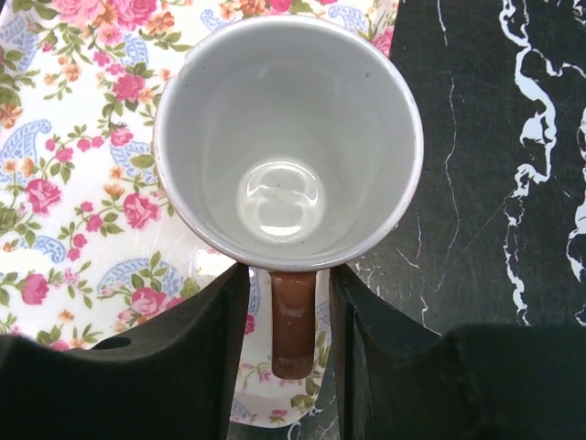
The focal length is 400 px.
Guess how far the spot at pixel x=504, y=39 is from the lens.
approx. 247 millimeters
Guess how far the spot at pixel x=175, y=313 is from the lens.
approx. 95 millimeters
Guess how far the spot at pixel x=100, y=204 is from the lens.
approx. 218 millimeters
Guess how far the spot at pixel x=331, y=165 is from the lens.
approx. 142 millimeters
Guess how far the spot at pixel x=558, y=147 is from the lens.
approx. 235 millimeters
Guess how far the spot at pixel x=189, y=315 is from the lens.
approx. 92 millimeters
